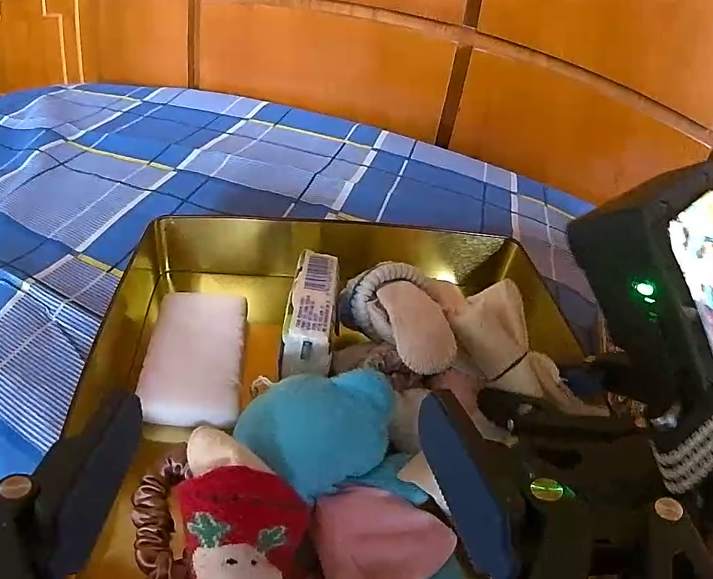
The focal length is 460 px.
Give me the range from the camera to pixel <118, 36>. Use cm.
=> roughly 61.0 cm
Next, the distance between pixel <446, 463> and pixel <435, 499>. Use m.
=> roughly 0.106 m
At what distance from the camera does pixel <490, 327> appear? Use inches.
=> roughly 9.0 in
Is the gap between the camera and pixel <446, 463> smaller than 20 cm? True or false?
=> true
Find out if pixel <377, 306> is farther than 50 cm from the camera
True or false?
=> false
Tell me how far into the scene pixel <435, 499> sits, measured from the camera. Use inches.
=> roughly 7.5 in
